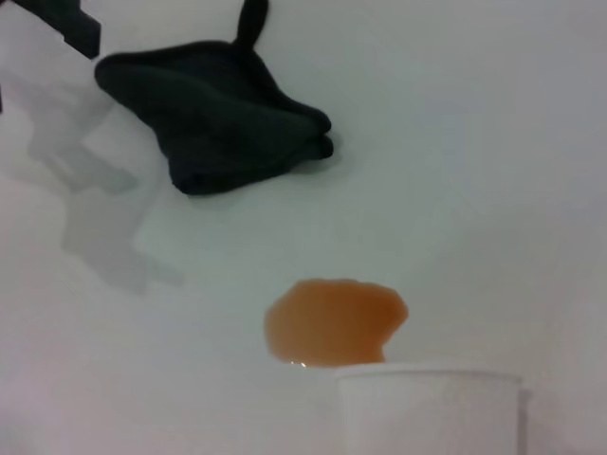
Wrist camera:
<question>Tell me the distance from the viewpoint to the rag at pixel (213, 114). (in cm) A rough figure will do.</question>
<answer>approx. 31 centimetres</answer>
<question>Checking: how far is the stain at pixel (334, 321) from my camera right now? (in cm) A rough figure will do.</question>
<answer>approx. 28 centimetres</answer>
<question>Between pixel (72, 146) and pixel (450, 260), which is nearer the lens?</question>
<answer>pixel (450, 260)</answer>
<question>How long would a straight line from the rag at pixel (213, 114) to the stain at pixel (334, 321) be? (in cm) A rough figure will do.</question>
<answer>approx. 13 centimetres</answer>
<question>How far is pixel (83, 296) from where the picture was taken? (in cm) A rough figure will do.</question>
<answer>approx. 30 centimetres</answer>
